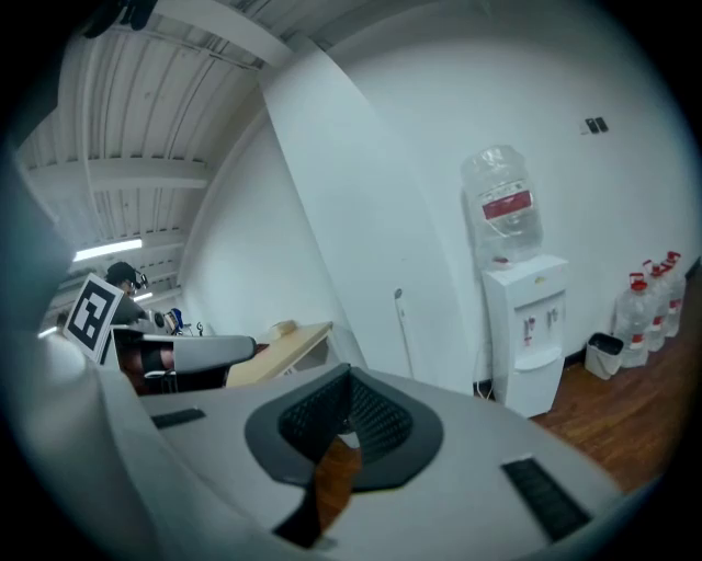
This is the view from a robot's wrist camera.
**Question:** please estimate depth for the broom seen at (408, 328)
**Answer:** 71 cm

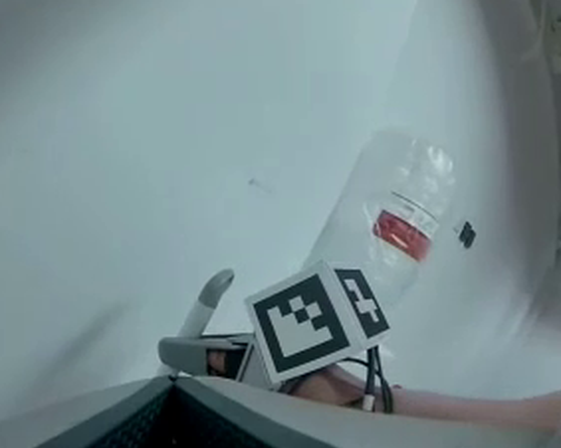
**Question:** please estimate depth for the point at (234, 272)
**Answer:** 43 cm

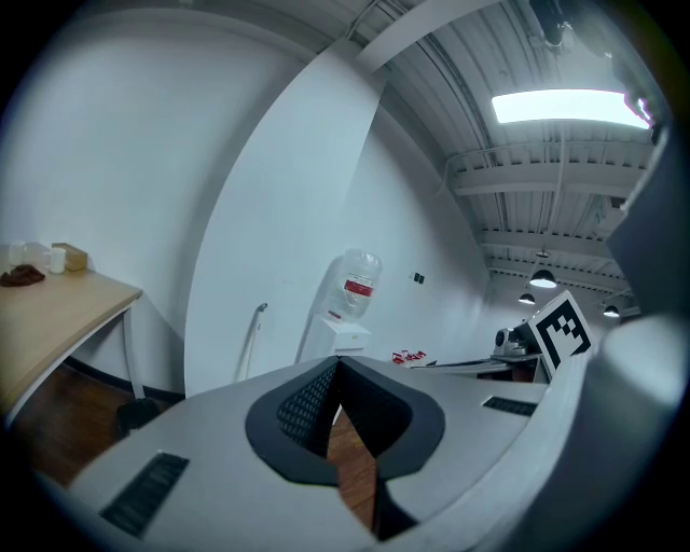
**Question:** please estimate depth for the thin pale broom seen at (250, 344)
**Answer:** 64 cm

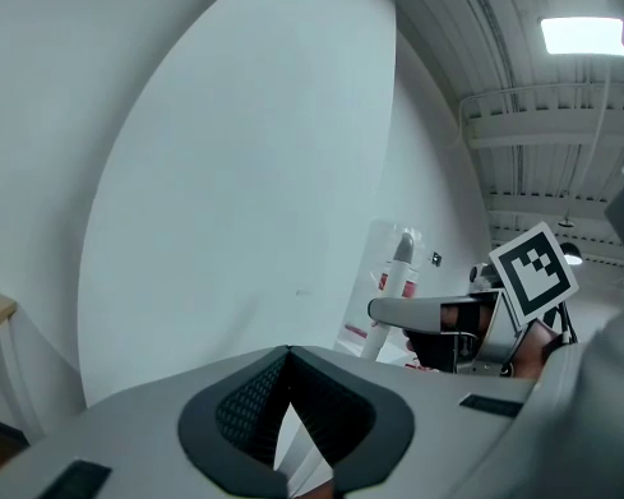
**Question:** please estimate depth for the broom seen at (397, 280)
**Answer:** 21 cm

